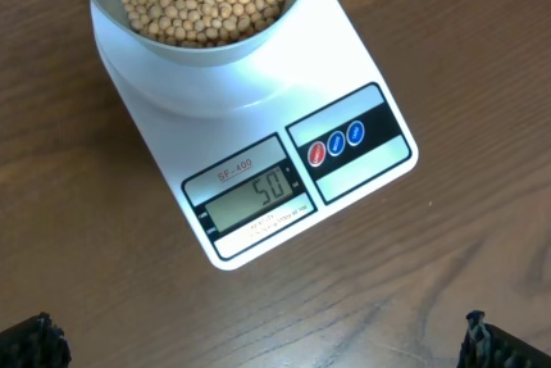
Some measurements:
> hand lined up w/ the scale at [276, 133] to within 2 centimeters?
Yes.
> What is the depth gap between the gripper fingertips and the scale, along the approach direction only? (in cm) No need to be exact.
Approximately 18 centimeters.
> I need to know whether the display is less than 7 centimeters from the hand's fingertips.
No.
